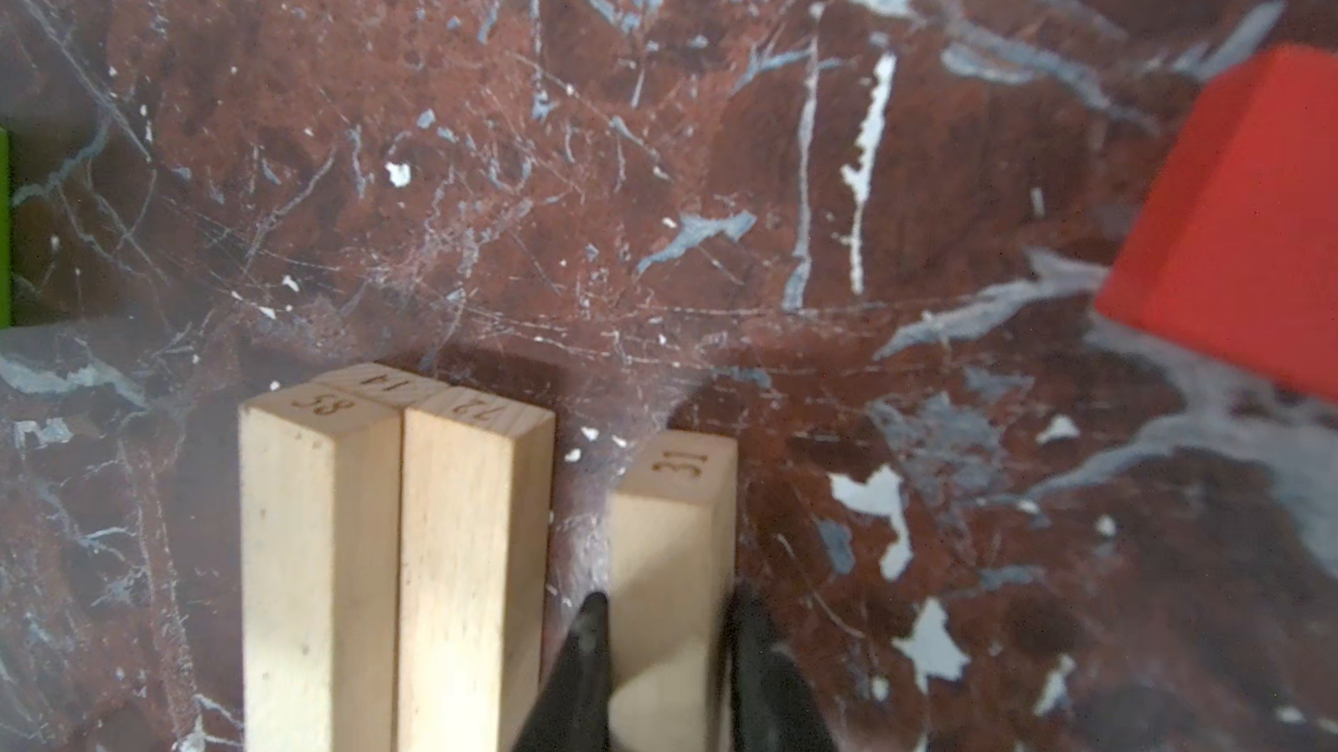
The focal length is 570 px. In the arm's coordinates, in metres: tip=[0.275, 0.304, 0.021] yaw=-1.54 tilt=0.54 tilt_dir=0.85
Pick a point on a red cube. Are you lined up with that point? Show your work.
Red cube: at (1308, 242)
Spot straight below the gripper: (658, 619)
Error right in the image: about 0.073 m
Error up in the image: about 0.060 m
Image right, in the arm's axes = (cos(yaw), sin(yaw)) = (cos(-1.54), sin(-1.54)) = (0.031, -1.000)
Image up, in the arm's axes = (-sin(yaw), cos(yaw)) = (1.000, 0.031)
Move = error right * image right + error up * image up = 0.073 * (0.031, -1.000) + 0.060 * (1.000, 0.031) = (0.062, -0.071) m
New position = tip + move = (0.275, 0.304) + (0.062, -0.071) = (0.337, 0.233) m
Length of the move = sqrt(0.062^2 + (-0.071)^2) = 0.094 m
Lined up (within 0.02 m)? 0.094 >= 0.02, so no
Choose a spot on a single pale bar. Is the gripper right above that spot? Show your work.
Single pale bar: at (674, 537)
Spot straight below the gripper: (658, 619)
Error right in the image: about 0.009 m
Error up in the image: about 0.022 m
Image right, in the arm's axes = (cos(yaw), sin(yaw)) = (cos(-1.54), sin(-1.54)) = (0.031, -1.000)
Image up, in the arm's axes = (-sin(yaw), cos(yaw)) = (1.000, 0.031)
Move = error right * image right + error up * image up = 0.009 * (0.031, -1.000) + 0.022 * (1.000, 0.031) = (0.022, -0.008) m
New position = tip + move = (0.275, 0.304) + (0.022, -0.008) = (0.297, 0.296) m
Length of the move = sqrt(0.022^2 + (-0.008)^2) = 0.023 m
Lined up (within 0.02 m)? 0.023 >= 0.02, so no
